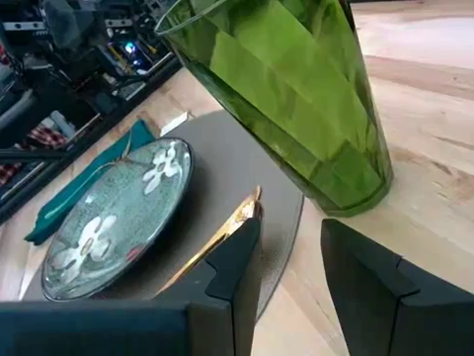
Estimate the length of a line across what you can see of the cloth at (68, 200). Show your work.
Actual span ~ 23.4 cm
Edge pixels: (26, 240), (146, 128)
Span in the image = sqrt((146 - 26)**2 + (240 - 128)**2) = 164 px
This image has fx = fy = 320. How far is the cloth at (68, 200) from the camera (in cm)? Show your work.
Distance from the camera = focal length * actual span / span in the image = 320 * 23.4 / 164 = 45.7 cm
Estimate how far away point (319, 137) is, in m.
0.167
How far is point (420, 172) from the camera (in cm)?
21.4
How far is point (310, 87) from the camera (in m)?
0.146
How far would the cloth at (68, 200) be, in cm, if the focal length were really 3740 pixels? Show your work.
Distance from the camera = focal length * actual span / span in the image = 3740 * 23.4 / 164 = 533.6 cm
